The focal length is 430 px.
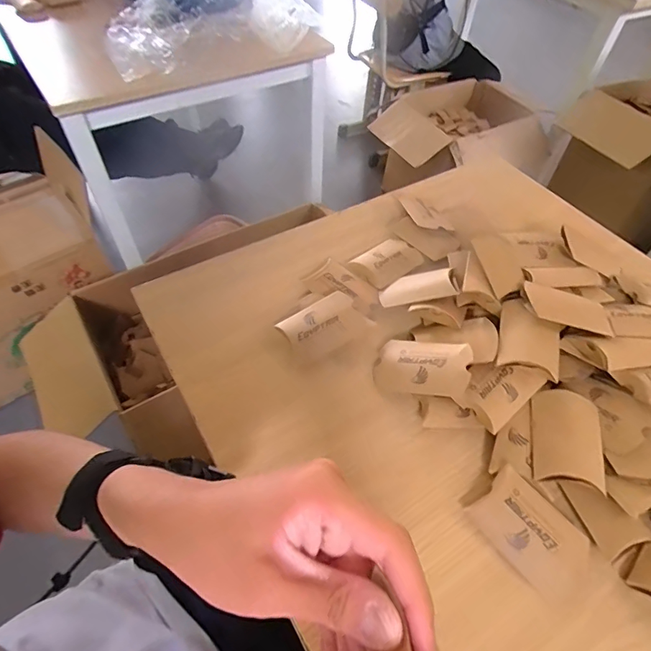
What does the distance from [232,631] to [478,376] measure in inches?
15.26

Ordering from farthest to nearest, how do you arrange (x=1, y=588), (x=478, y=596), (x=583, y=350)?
1. (x=1, y=588)
2. (x=583, y=350)
3. (x=478, y=596)

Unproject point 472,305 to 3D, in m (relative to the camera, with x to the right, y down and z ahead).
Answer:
(0.162, -0.022, 0.471)

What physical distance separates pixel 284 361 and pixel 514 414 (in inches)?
8.95

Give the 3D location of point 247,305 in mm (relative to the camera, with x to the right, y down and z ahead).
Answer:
(-87, -23, 479)

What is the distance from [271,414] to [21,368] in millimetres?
983

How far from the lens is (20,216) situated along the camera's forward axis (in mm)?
952

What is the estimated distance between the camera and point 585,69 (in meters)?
1.48

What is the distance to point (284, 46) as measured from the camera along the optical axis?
936 millimetres

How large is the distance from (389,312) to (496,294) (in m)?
0.11

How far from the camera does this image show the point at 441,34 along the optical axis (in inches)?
66.55

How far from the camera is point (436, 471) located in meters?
0.38

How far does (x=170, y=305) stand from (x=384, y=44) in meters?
1.67

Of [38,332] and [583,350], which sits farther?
[38,332]

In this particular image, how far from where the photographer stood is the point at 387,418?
406mm

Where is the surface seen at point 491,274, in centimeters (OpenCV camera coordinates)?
(17.6, -5.4, 45.5)

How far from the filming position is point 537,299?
16.87 inches

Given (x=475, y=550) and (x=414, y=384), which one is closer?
(x=475, y=550)

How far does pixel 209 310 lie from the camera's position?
469 millimetres

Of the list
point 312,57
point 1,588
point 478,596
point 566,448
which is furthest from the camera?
point 312,57

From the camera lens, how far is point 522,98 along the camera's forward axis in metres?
1.76

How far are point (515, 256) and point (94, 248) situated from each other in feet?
3.14
